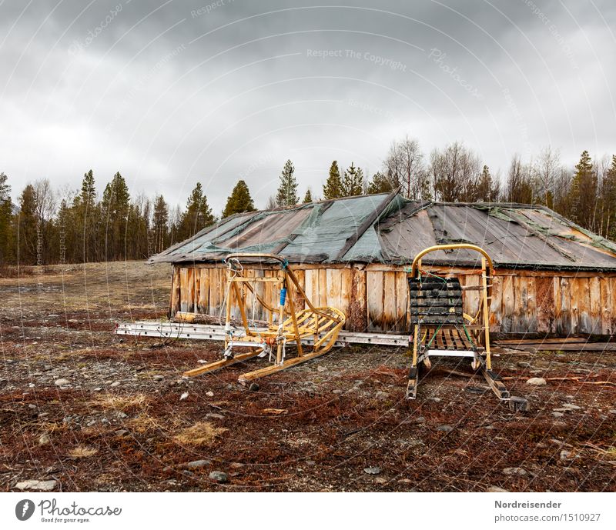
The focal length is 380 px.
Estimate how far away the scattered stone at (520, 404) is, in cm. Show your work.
Edges: (508, 404), (529, 404)
Real size ~ 21.4 cm
Apparent size = 529 - 508 = 21 px
Distance = focal length * real size / apparent size = 380 * 21.4 / 21 = 387.2 cm
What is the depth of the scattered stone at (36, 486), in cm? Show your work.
Edges: (14, 485), (57, 485)
Real size ~ 27.4 cm
Apparent size = 57 - 14 = 43 px
Distance = focal length * real size / apparent size = 380 * 27.4 / 43 = 242.1 cm
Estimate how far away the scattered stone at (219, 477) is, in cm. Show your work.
Edges: (208, 475), (228, 478)
Real size ~ 13.3 cm
Apparent size = sqrt((228 - 208)**2 + (478 - 475)**2) = 20 px
Distance = focal length * real size / apparent size = 380 * 13.3 / 20 = 252.7 cm
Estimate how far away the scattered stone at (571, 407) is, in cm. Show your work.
Edges: (563, 406), (580, 408)
Real size ~ 19.4 cm
Apparent size = sqrt((580 - 563)**2 + (408 - 406)**2) = 17 px
Distance = focal length * real size / apparent size = 380 * 19.4 / 17 = 433.6 cm
